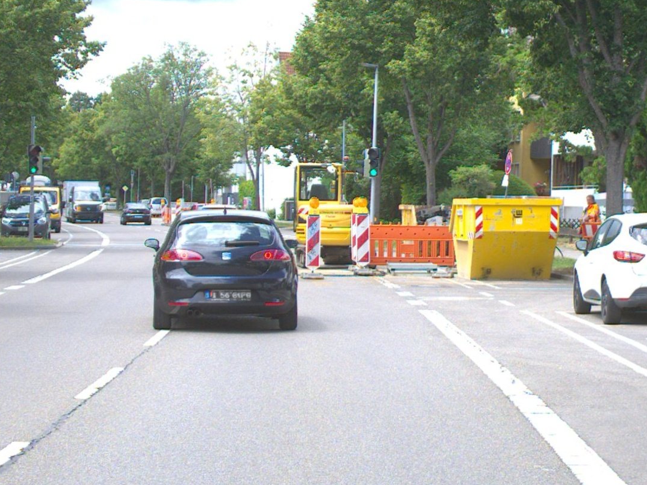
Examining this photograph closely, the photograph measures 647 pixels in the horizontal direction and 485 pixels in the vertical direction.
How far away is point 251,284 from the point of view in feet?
77.0

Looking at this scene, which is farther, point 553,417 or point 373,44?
point 373,44

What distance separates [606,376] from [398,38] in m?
54.5

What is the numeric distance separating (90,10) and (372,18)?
11.7m

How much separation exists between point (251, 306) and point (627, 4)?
2033cm

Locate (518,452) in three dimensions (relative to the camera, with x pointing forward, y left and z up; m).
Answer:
(12.82, -1.22, -1.31)

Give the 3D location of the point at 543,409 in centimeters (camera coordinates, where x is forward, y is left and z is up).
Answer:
(1541, -166, -125)

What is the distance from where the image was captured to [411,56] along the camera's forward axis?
71.9 meters

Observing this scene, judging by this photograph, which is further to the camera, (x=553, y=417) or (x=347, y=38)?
(x=347, y=38)

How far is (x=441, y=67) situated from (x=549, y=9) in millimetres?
29791

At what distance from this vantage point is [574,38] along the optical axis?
137ft

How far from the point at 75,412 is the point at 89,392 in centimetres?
159

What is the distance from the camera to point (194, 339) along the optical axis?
23.3m

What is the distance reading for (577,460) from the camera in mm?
12438

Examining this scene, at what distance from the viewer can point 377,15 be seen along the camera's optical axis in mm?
72036

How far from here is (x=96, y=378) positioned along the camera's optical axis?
1804 centimetres

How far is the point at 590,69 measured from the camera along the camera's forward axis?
41819mm

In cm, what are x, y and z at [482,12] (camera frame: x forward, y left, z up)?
(4249, -330, 475)

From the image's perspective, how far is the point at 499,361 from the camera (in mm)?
20016

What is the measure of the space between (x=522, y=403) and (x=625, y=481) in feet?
14.8
